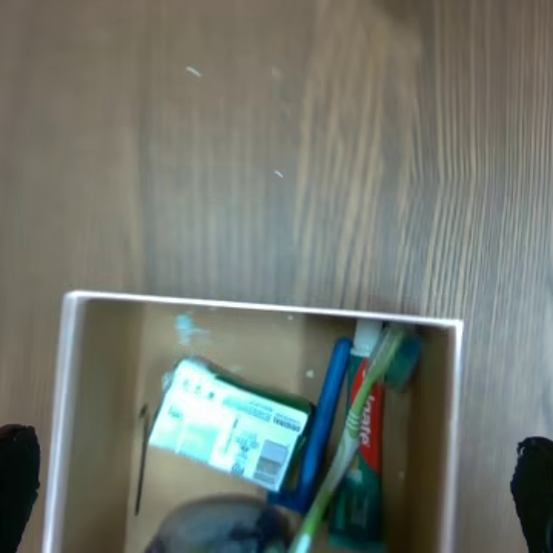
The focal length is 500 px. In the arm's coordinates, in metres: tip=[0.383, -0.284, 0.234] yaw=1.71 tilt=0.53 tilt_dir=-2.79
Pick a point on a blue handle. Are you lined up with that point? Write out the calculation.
Blue handle: pixel (294, 500)
Where the gripper would land: (314, 352)
Offset right in the image ~ -0.012 m
Offset up in the image ~ -0.091 m
Image right, in the arm's axes = (cos(yaw), sin(yaw)) = (cos(1.71), sin(1.71)) = (-0.139, 0.990)
Image up, in the arm's axes = (-sin(yaw), cos(yaw)) = (-0.990, -0.139)
Move = offset right * image right + offset up * image up = -0.012 * (-0.139, 0.990) + (-0.091) * (-0.990, -0.139) = (0.092, 0.001) m
New position = tip + move = (0.383, -0.284) + (0.092, 0.001) = (0.475, -0.283) m
Distance to move = sqrt(0.092**2 + 0.001**2) = 0.092 m
Lined up (within 0.02 m)? 0.092 >= 0.02, so no
